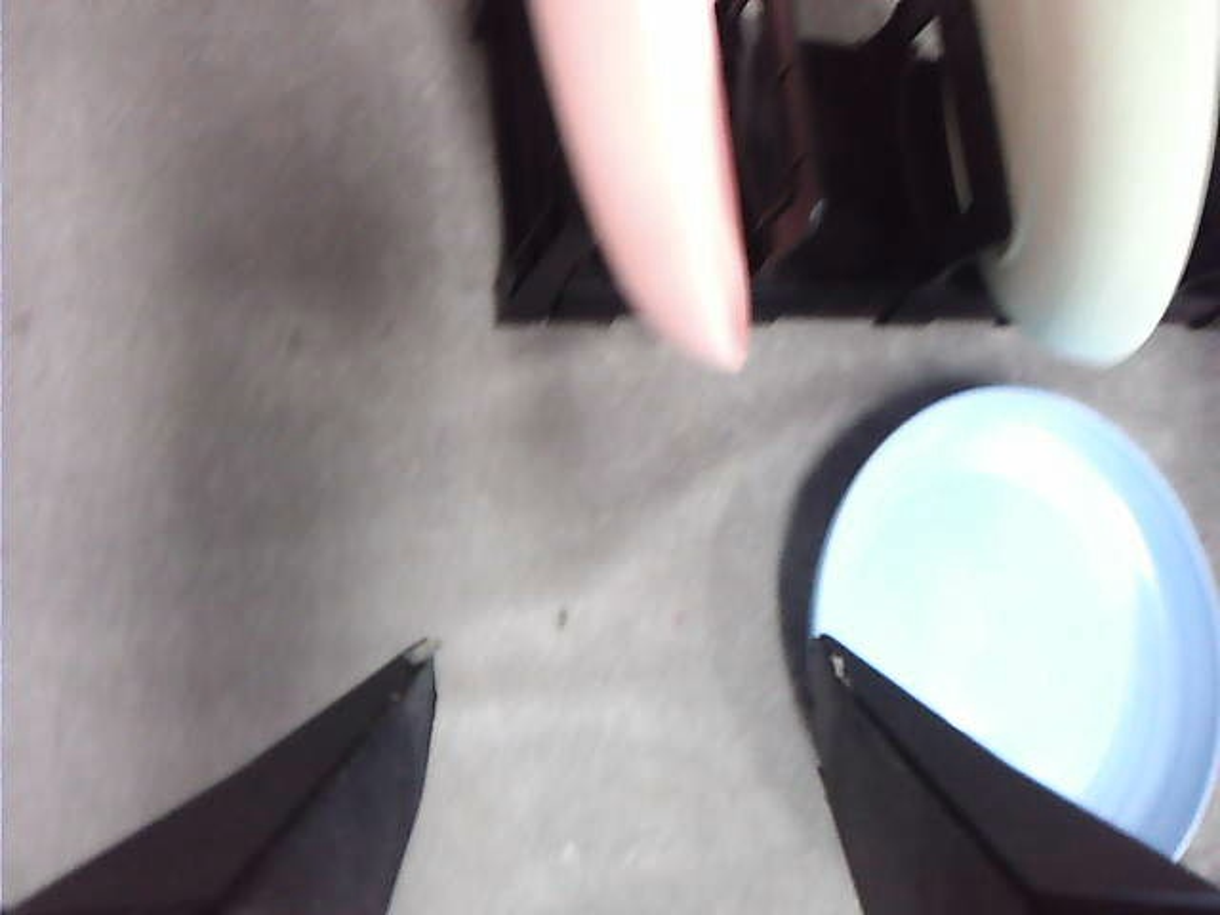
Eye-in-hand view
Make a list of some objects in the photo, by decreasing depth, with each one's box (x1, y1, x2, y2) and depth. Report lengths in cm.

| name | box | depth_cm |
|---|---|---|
| light blue bowl | [810, 387, 1220, 858] | 36.0 |
| black dish rack | [475, 0, 1220, 328] | 35.2 |

